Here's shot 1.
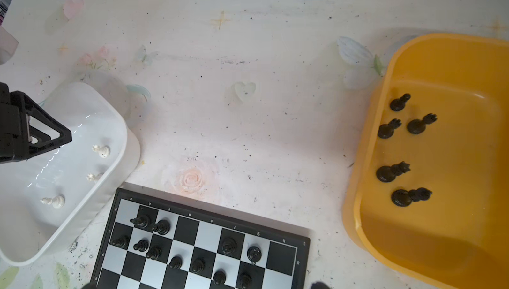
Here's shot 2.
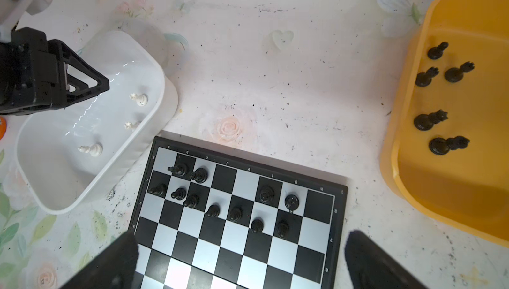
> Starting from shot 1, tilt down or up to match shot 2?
down
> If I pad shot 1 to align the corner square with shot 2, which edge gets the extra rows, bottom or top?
bottom
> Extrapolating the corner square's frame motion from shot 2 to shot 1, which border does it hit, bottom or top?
bottom
